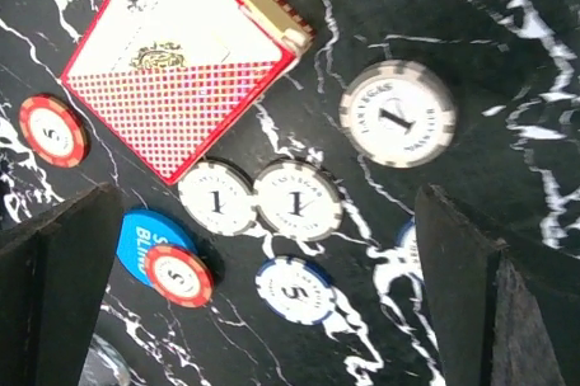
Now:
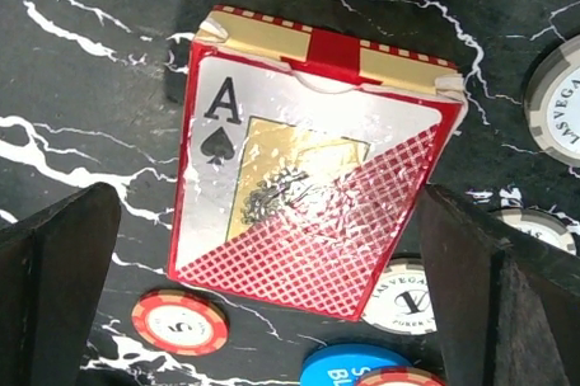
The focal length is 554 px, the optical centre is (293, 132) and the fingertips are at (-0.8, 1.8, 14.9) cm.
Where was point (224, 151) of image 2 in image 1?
[139, 4]
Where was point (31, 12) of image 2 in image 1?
out of view
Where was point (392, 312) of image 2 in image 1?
[201, 204]
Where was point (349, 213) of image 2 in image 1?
[197, 96]
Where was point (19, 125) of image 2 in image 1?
out of view
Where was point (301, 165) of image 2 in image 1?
[182, 43]
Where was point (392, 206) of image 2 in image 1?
[226, 106]
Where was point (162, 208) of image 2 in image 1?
[83, 31]
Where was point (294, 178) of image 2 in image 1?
[173, 50]
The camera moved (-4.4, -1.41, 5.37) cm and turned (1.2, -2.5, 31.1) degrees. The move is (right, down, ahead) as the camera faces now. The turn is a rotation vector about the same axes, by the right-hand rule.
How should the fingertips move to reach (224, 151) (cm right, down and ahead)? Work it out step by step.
In image 1: (139, 4)
Lens distortion: small
Corrected for the turn = (139, 4) rotated by (-1.2, 2.5, -31.1) degrees = (124, 107)
Disparity in x = 124 - 224 = -100 px
Pixels from centre = 124 - 293 = -169 px
Depth = (focal length · move right - pixels from centre · move ahead) / disparity = (554 · (-4.4) - (-169) · 5.37) / (-100) = (-2437.6 - (-907.53)) / (-100) = -1530.07 / (-100) = 15.3 cm
Right of the camera = (x - centre x) · depth / focal length = (224 - 293) · 15.3 / 554 = -1.9 cm
Down from the camera = (y - centre y) · depth / focal length = (151 - 132) · 15.3 / 554 = 0.5 cm
Offset = (right, down, depth) - fingertips = (-1.9, 0.5, 15.3) - (-0.8, 1.8, 14.9) = (-1.1, -1.3, 0.4) cm
Is that point where the fingertips would close? maybe
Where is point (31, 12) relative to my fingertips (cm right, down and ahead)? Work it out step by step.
In image 1: out of view, so can't triangulate
Depth ≈ 15.1 cm
Right of the camera = (x - centre x) · depth / focal length = (31 - 293) · 15.1 / 554 = -7.1 cm
Down from the camera = (y - centre y) · depth / focal length = (12 - 132) · 15.1 / 554 = -3.3 cm
Offset = (right, down, depth) - fingertips = (-7.1, -3.3, 15.1) - (-0.8, 1.8, 14.9) = (-6.3, -5.1, 0.2) cm
Is that point where the fingertips would close? no
